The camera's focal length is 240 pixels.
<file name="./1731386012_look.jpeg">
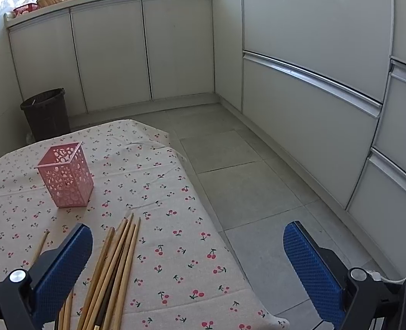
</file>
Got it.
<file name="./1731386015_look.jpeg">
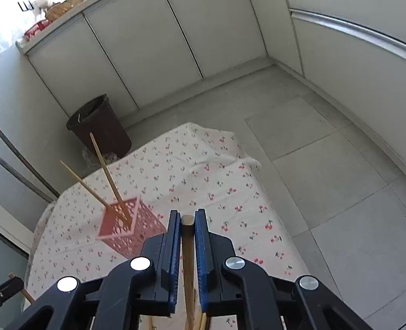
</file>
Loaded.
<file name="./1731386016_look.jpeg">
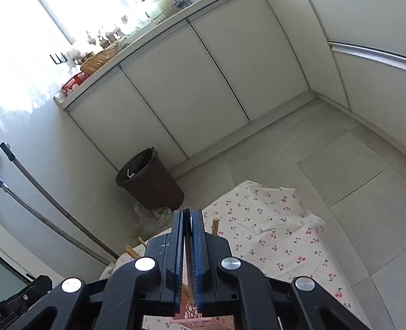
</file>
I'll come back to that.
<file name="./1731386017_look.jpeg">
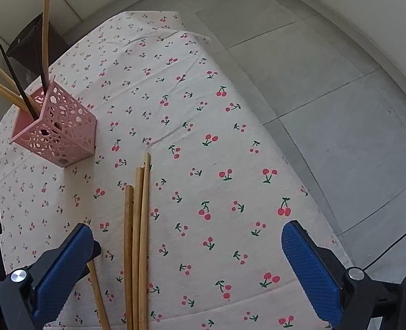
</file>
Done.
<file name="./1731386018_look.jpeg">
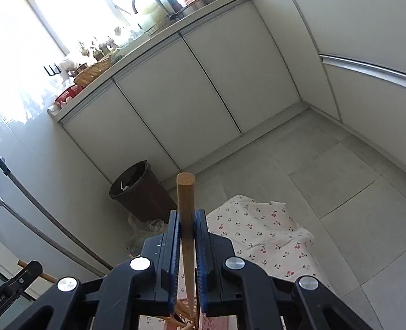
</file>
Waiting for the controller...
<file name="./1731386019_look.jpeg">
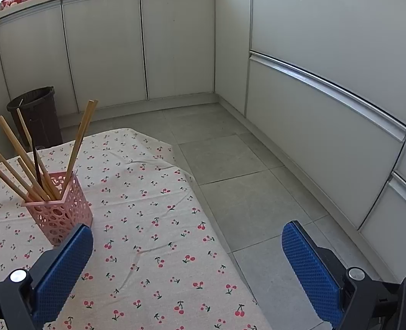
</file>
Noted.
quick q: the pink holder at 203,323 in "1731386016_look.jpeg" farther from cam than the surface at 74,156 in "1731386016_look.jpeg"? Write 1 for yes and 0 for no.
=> 0
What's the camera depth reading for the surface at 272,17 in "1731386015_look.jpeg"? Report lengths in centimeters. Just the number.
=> 89.2
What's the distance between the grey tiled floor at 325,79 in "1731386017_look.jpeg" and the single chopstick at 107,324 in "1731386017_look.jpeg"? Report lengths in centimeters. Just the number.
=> 67.0
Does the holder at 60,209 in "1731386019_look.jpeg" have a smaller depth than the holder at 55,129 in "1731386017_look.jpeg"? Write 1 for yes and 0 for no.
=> 0
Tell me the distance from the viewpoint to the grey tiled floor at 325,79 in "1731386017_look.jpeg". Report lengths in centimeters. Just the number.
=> 53.0
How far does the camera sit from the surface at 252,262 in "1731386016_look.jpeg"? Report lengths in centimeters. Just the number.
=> 44.3
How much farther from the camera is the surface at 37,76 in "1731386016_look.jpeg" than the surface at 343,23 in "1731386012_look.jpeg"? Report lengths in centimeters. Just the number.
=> 55.8
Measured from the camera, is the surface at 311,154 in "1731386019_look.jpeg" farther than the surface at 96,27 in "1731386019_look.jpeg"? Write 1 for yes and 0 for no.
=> 0
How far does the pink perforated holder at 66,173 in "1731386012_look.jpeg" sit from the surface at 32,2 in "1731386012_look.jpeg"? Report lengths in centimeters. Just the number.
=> 136.1
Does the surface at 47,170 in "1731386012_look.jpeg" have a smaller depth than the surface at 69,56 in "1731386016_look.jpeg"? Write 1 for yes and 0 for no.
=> 1
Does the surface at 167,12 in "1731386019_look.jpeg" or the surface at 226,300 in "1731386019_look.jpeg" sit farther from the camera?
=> surface at 167,12 in "1731386019_look.jpeg"
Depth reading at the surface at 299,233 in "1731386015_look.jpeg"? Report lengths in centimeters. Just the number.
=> 59.2
